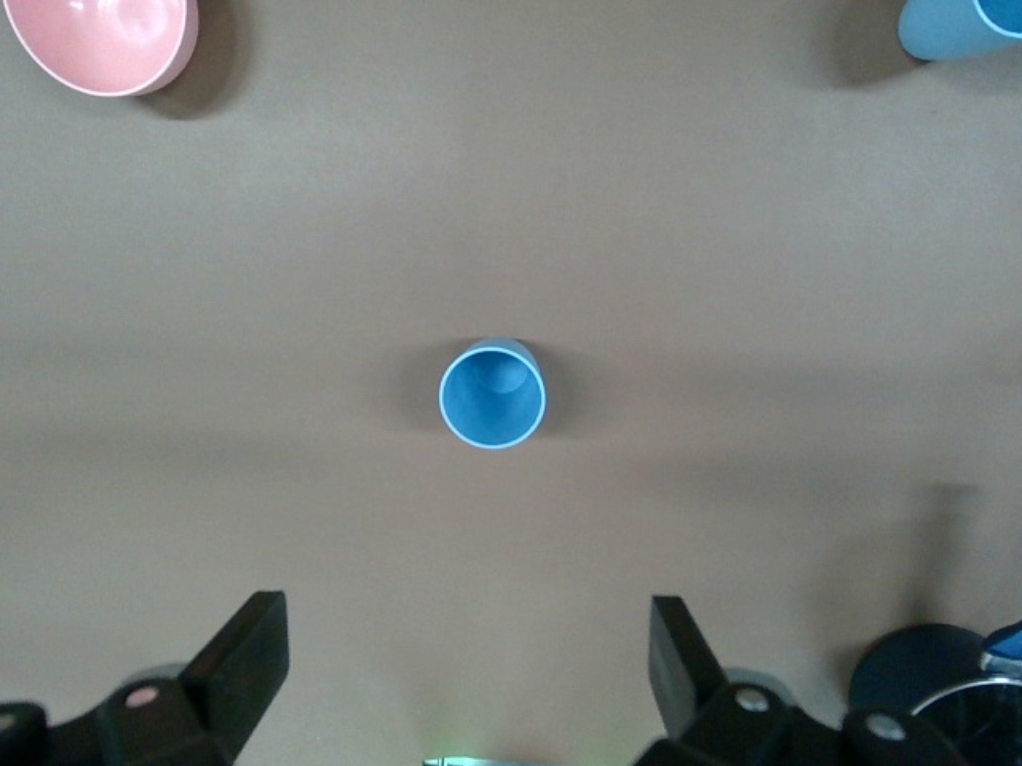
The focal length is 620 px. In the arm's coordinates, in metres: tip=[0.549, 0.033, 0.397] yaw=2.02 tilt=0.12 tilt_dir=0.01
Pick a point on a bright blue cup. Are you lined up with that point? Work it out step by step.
Bright blue cup: at (491, 386)
Where the gripper would land: (521, 351)
Offset right in the image ≈ -0.028 m
Offset up in the image ≈ -0.032 m
Image right, in the arm's axes = (cos(yaw), sin(yaw)) = (cos(2.02), sin(2.02)) = (-0.434, 0.901)
Image up, in the arm's axes = (-sin(yaw), cos(yaw)) = (-0.901, -0.434)
Move = offset right · image right + offset up · image up = -0.028 · (-0.434, 0.901) + (-0.032) · (-0.901, -0.434) = (0.041, -0.011) m
Goal = tip + move = (0.549, 0.033) + (0.041, -0.011) = (0.590, 0.022) m
Length of the move = √(0.041² + (-0.011)²) = 0.042 m
Lined up (within 0.02 m)? 0.042 ≥ 0.02, so no
